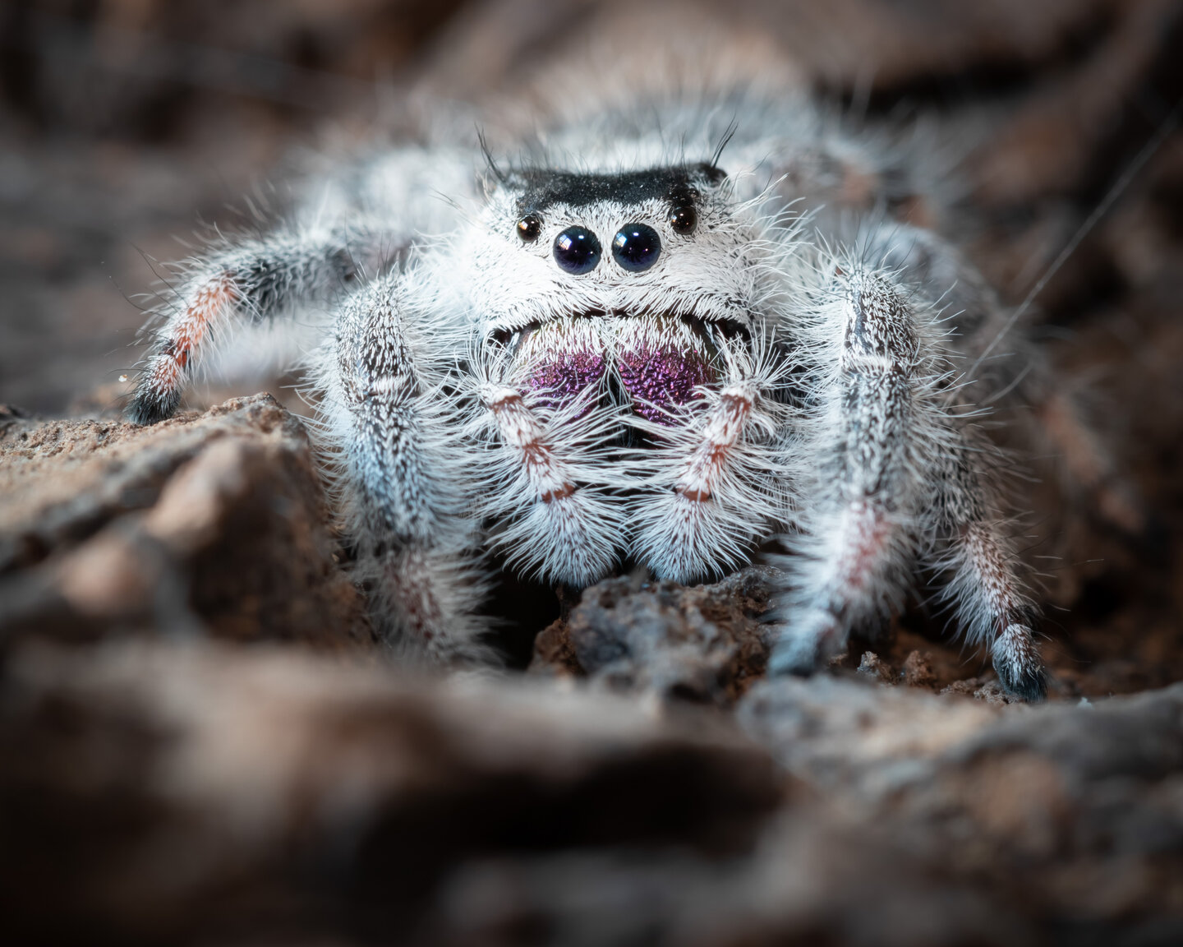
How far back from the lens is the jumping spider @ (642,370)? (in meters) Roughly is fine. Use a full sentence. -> The depth of the jumping spider @ (642,370) is 0.02 meters.
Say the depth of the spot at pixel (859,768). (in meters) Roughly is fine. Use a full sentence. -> The distance from the camera to the spot at pixel (859,768) comes out to 0.02 meters.
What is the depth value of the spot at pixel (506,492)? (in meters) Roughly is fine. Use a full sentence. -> From the viewpoint of this photo, the spot at pixel (506,492) is 0.02 meters away.
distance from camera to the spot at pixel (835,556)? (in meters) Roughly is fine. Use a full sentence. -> The camera depth at the spot at pixel (835,556) is 0.02 meters.
